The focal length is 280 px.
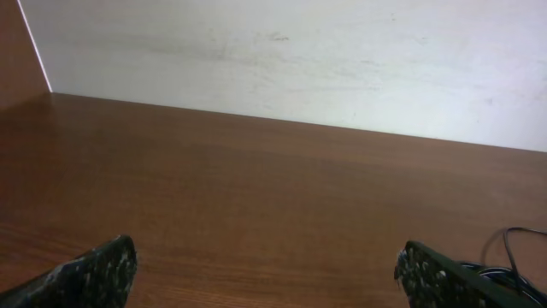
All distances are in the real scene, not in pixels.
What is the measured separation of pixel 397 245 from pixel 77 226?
373mm

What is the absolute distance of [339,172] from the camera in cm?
46.4

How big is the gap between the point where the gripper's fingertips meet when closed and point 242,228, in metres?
0.25

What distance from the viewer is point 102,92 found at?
63.5 cm

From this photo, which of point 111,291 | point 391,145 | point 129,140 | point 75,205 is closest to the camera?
point 111,291

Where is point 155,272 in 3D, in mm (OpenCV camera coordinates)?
(-117, 116, 272)

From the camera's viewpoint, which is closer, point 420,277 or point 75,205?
point 420,277

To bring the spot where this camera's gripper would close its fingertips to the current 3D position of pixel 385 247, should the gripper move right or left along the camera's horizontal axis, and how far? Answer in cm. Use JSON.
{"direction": "right", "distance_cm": 13.4}

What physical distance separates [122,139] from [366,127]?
1.619 ft

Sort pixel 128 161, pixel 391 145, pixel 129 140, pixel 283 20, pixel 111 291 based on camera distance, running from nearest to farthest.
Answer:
pixel 111 291
pixel 128 161
pixel 129 140
pixel 283 20
pixel 391 145

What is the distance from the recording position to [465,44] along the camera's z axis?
523mm

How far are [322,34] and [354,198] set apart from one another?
0.32m

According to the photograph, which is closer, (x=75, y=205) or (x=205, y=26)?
(x=75, y=205)

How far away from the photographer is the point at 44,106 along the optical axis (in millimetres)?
572

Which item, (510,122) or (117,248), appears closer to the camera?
(117,248)

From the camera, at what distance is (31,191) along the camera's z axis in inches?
13.83

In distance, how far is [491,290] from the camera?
64 millimetres

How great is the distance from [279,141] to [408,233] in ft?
0.90

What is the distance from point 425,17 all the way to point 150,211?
0.56 metres

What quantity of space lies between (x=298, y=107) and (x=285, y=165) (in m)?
0.20

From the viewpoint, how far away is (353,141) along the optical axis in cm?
57.0

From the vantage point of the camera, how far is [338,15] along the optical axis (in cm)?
51.8

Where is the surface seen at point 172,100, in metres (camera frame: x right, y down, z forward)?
(-0.232, -0.123, 0.630)

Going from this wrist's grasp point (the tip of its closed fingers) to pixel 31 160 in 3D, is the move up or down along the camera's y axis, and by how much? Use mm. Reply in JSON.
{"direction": "up", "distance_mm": 25}

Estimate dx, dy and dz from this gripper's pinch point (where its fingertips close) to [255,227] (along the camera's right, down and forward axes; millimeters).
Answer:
(-22, 54, 242)

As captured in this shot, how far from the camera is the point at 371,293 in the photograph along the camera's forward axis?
0.28m

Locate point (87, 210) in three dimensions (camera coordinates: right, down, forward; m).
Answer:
(-0.226, 0.067, 0.333)
